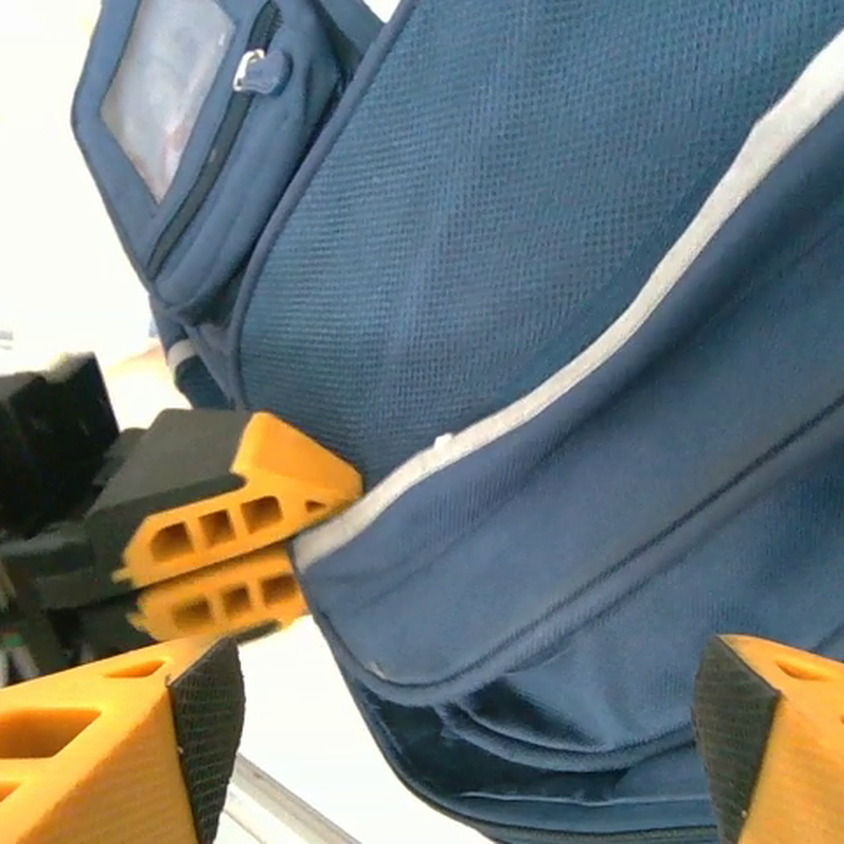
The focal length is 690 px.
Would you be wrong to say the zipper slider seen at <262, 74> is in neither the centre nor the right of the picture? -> no
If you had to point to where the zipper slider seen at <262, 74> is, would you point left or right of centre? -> left
